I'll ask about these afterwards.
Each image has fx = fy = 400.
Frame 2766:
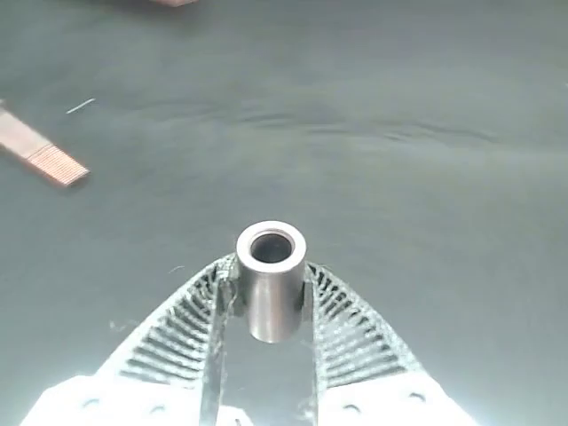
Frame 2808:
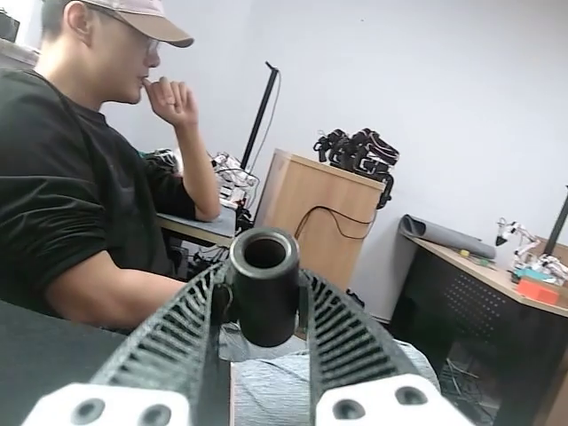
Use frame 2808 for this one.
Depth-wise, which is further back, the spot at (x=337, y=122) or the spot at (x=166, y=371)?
The spot at (x=337, y=122)
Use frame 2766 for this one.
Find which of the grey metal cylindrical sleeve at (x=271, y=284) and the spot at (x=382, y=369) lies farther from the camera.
The grey metal cylindrical sleeve at (x=271, y=284)
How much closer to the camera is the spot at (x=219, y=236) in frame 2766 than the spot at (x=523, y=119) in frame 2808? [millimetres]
1940 millimetres
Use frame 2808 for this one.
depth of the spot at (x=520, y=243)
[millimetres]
2088 millimetres
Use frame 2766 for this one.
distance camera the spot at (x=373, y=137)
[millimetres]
328 millimetres
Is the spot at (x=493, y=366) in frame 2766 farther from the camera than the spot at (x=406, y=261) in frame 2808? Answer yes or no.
No
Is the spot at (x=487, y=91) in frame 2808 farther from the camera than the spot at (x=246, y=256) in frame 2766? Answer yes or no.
Yes
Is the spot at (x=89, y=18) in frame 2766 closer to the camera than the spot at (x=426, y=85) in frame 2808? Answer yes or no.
Yes
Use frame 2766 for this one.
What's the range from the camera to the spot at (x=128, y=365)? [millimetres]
85 millimetres
